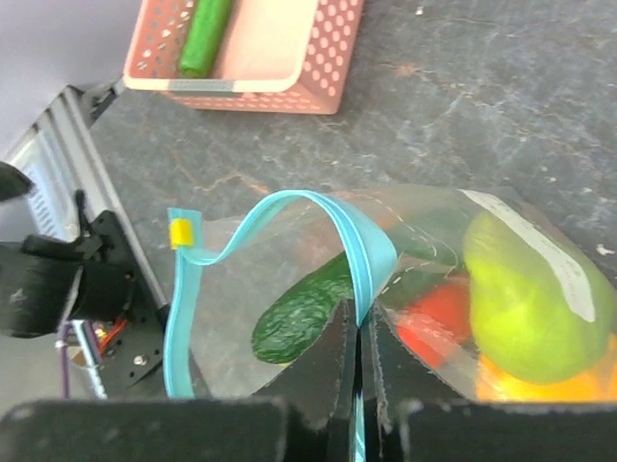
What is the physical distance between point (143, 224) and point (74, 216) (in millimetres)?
117

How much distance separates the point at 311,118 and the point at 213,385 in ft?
0.895

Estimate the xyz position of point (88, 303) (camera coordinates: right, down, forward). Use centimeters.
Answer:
(-21.1, 7.1, 51.2)

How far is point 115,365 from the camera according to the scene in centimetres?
55.0

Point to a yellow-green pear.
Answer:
[533,302]

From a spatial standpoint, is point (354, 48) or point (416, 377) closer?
point (416, 377)

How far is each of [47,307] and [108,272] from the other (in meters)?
0.085

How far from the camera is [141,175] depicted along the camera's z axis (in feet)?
1.982

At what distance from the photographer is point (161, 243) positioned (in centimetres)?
56.6

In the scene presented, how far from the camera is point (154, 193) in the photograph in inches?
23.12

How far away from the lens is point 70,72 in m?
0.704

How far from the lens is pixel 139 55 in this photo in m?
0.524

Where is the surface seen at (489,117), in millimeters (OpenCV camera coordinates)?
(148, -93, 401)

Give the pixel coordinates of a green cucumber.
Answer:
(305, 308)

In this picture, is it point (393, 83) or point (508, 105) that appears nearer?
point (508, 105)

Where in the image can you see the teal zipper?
[371, 244]

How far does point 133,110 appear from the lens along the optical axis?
0.636 meters

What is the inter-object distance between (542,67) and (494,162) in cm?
8.5

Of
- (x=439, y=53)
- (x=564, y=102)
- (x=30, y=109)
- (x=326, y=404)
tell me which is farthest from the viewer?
(x=30, y=109)

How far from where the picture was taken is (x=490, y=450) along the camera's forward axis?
1.20 inches
